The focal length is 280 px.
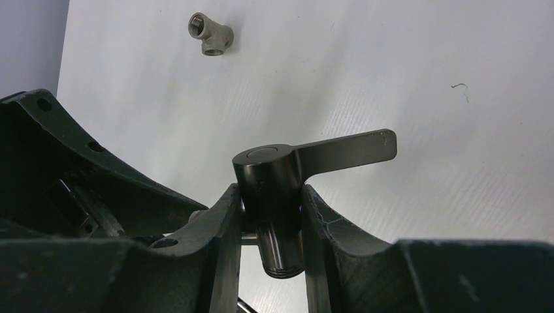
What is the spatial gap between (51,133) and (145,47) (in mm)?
298

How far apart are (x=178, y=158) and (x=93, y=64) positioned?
0.796 ft

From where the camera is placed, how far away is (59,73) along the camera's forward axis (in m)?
0.513

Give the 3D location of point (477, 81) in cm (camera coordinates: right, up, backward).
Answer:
(15.6, 5.9, -21.7)

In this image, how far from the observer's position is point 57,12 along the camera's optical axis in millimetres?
498

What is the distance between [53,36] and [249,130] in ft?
1.505

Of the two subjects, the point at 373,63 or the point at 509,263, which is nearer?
the point at 509,263

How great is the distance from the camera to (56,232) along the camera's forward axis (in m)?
0.154

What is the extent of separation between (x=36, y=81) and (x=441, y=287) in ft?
2.254

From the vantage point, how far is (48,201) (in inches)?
5.99

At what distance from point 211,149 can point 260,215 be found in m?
0.235

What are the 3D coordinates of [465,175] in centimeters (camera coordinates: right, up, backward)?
(15.3, -1.5, -22.5)

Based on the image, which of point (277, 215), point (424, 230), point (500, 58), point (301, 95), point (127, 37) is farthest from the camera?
point (127, 37)

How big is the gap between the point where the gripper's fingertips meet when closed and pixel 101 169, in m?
0.094

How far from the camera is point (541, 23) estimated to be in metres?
0.198

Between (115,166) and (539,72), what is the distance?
289mm

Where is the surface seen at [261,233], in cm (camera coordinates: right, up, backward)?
(-0.7, -3.6, -13.3)

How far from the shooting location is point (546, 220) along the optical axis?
0.204 metres

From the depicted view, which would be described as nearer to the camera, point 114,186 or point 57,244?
point 57,244

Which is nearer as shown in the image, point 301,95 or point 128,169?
point 128,169

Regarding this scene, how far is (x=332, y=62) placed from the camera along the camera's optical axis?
0.888 ft

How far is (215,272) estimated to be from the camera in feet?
0.254

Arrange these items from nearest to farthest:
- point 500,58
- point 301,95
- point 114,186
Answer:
point 114,186, point 500,58, point 301,95

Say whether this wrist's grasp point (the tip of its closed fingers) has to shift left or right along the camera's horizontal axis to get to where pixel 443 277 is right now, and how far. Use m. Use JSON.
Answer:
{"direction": "right", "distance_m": 0.021}

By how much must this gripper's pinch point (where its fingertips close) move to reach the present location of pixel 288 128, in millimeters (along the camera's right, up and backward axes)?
(15, 48, -149)

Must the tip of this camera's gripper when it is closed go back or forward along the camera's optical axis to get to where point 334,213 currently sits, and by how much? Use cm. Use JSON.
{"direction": "back", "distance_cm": 4.9}

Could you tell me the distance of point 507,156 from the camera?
212mm
